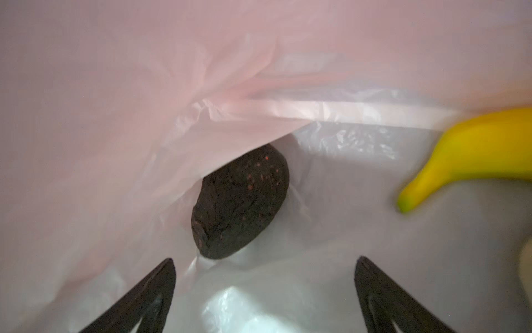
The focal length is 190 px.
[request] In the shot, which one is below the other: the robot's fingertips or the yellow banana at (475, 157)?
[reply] the robot's fingertips
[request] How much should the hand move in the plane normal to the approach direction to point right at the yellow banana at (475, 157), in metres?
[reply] right by 0.112, then up by 0.046
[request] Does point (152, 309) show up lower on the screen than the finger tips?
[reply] yes
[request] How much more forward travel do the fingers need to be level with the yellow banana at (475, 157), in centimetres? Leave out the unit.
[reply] 2.7
